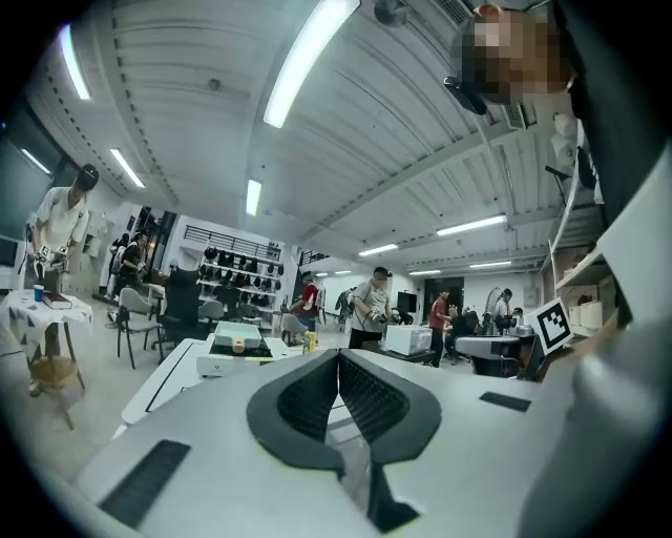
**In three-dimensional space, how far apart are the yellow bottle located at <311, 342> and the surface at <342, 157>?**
Straight line: 90.3 in.

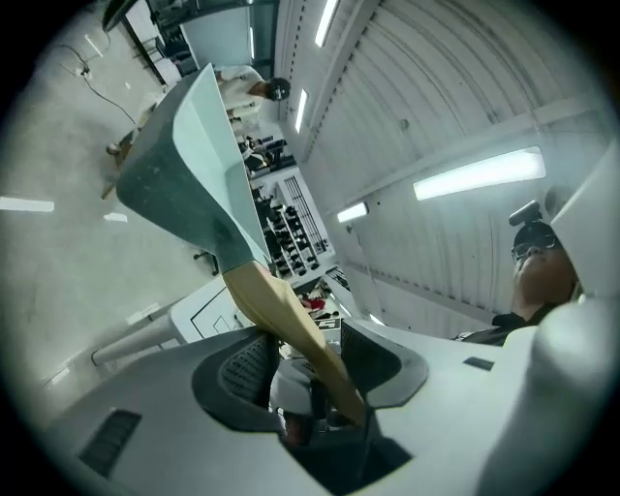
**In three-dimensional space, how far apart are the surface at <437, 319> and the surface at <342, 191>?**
Straight line: 129.7 in.

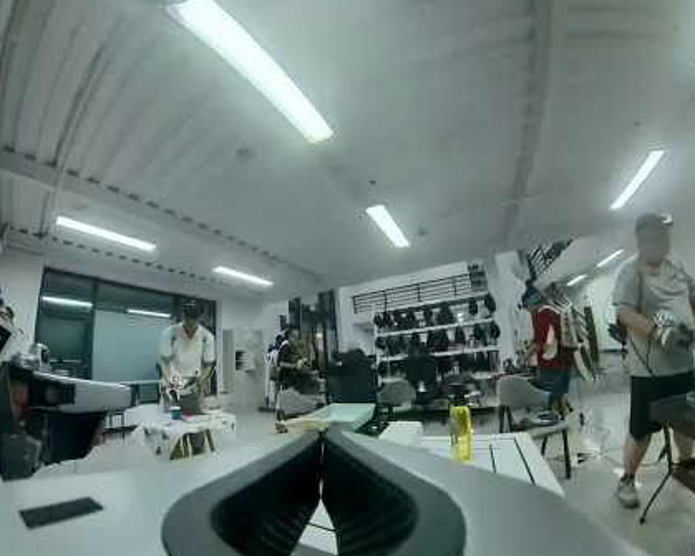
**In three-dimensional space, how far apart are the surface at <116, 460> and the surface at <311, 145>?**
Straight line: 158.8 in.

